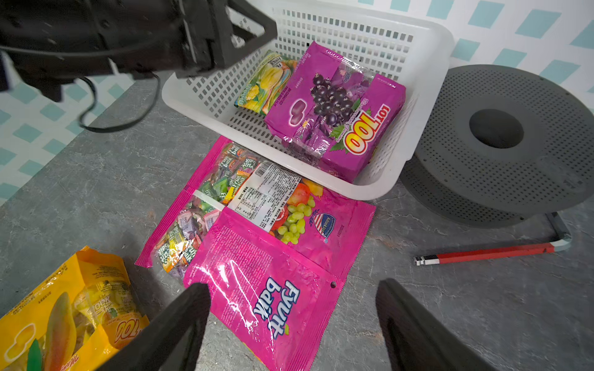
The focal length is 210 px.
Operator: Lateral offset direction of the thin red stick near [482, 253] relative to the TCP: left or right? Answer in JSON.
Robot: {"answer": "right"}
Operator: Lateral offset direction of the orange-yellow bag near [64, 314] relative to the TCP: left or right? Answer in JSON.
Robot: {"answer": "left"}
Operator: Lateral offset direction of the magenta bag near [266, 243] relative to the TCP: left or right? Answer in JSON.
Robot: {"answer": "left"}
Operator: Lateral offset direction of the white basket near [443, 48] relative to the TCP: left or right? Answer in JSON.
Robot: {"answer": "right"}
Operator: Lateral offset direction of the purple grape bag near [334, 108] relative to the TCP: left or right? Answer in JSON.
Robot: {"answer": "right"}
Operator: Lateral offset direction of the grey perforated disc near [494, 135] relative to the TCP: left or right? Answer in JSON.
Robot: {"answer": "right"}
